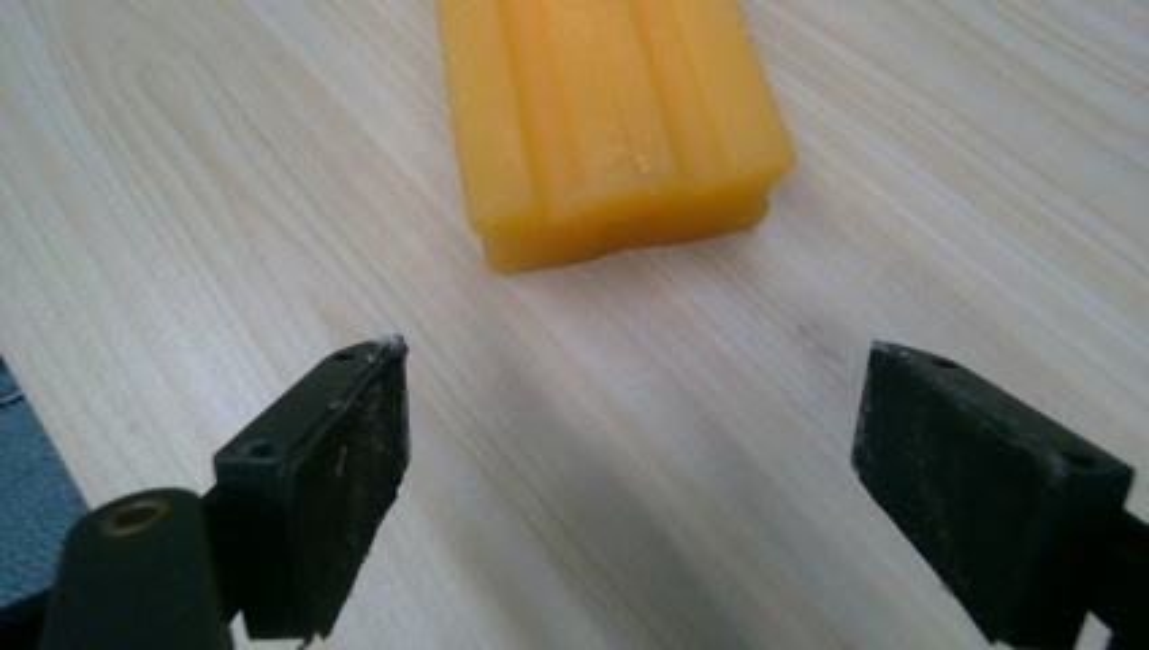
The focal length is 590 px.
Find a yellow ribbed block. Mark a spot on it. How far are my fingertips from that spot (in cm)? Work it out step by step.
Where the fingertips would meet: at (619, 370), depth ≈ 11.2 cm
Yellow ribbed block: at (624, 150), depth ≈ 12.6 cm
Forward = object depth - fingertip depth = 12.6 - 11.2 = 1.4 cm
Right of the fingertips ≈ 0.2 cm
Down from the fingertips ≈ -4.6 cm
Total distance = √(forward² + right² + down²) = √(1.4² + 0.2² + (-4.6)²) = 4.8 cm
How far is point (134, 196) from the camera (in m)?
0.161
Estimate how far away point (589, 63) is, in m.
0.132
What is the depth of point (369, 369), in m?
0.084
